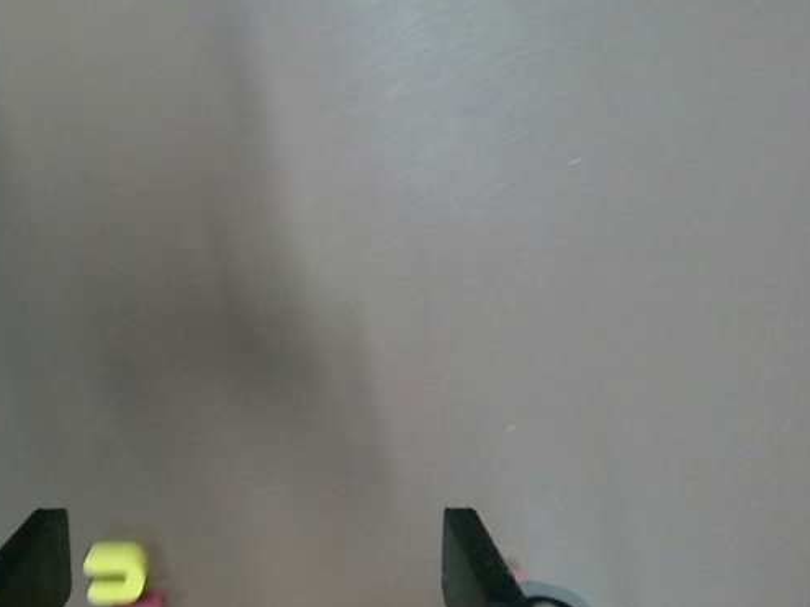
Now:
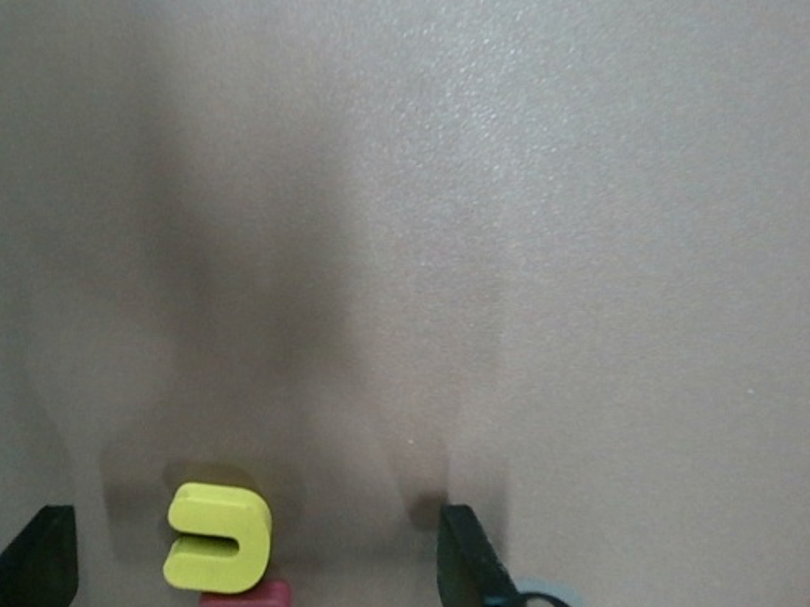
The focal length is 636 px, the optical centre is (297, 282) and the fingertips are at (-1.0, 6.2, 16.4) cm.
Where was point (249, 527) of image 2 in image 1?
[132, 569]
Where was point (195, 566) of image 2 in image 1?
[104, 593]
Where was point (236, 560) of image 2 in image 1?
[126, 587]
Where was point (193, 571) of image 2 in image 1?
[103, 595]
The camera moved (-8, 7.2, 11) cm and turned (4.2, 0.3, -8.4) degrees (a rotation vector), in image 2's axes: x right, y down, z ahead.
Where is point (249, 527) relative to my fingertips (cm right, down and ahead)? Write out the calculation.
In image 1: (132, 569)
Lens distortion: small
With the camera's turn undone = (132, 569) rotated by (-4.2, -0.3, 8.4) degrees = (77, 599)
Shift in x = 77 - 249 = -172 px
Pixels from centre = 77 - 297 = -220 px
Depth = (focal length * move right - pixels from centre * move ahead) / shift = (636 * (-8) - (-220) * 11) / (-172) = (-5088 - (-2420)) / (-172) = -2668 / (-172) = 15.5 cm
Right of the camera = (x - centre x) * depth / focal length = (249 - 297) * 15.5 / 636 = -1.2 cm
Down from the camera = (y - centre y) * depth / focal length = (527 - 282) * 15.5 / 636 = 6.0 cm
Offset = (right, down, depth) - fingertips = (-1.2, 6.0, 15.5) - (-1.0, 6.2, 16.4) = (-0.2, -0.2, -0.9) cm
Between the fingers? yes
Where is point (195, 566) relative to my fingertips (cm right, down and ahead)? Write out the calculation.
In image 1: (104, 593)
Lens distortion: small
With the camera's turn undone = (104, 593) rotated by (-4.2, -0.3, 8.4) degrees = (44, 620)
Shift in x = 44 - 195 = -151 px
Pixels from centre = 44 - 297 = -253 px
Depth = (focal length * move right - pixels from centre * move ahead) / shift = (636 * (-8) - (-253) * 11) / (-151) = (-5088 - (-2783)) / (-151) = -2305 / (-151) = 15.3 cm
Right of the camera = (x - centre x) * depth / focal length = (195 - 297) * 15.3 / 636 = -2.5 cm
Down from the camera = (y - centre y) * depth / focal length = (566 - 282) * 15.3 / 636 = 6.8 cm
Offset = (right, down, depth) - fingertips = (-2.5, 6.8, 15.3) - (-1.0, 6.2, 16.4) = (-1.5, 0.6, -1.1) cm
Between the fingers? yes
